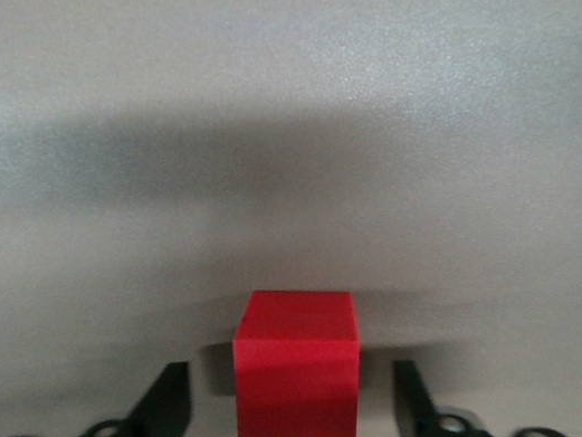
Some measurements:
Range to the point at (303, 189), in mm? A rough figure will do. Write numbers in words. One hundred forty-two millimetres
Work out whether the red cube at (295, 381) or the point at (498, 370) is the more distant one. The point at (498, 370)
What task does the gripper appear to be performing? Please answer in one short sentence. The gripper appears to be positioned to grasp a red block.
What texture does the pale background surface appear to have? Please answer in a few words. Finely speckled with a slight sheen
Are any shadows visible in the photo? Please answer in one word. Yes
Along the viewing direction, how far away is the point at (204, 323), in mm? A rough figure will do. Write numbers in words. One hundred fifty-six millimetres
